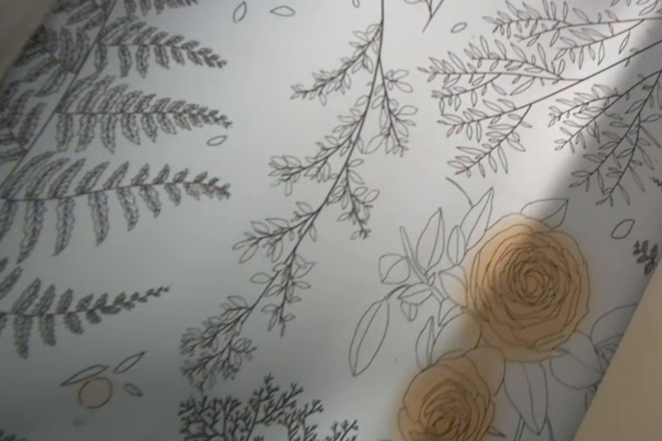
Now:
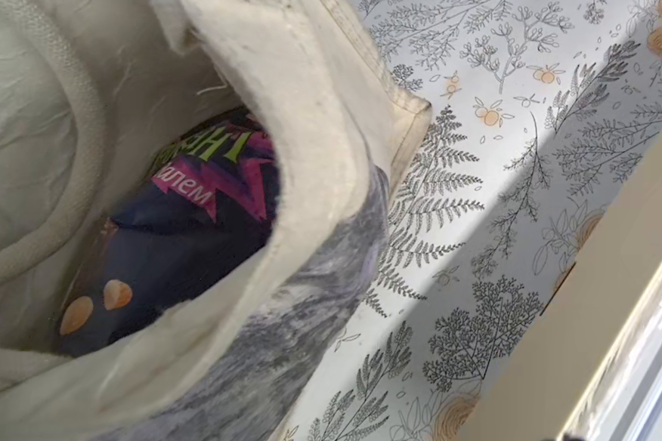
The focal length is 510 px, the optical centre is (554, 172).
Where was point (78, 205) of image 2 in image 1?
out of view
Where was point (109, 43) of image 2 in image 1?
out of view
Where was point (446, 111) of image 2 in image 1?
out of view
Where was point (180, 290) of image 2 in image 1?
out of view
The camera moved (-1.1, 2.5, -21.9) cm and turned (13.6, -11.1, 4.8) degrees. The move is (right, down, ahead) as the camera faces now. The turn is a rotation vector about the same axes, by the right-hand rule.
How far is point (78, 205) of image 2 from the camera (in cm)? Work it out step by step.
In image 1: out of view, so can't triangulate
Estimated depth ≈ 29.1 cm
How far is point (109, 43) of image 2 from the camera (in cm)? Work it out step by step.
In image 1: out of view, so can't triangulate
Estimated depth ≈ 26.8 cm
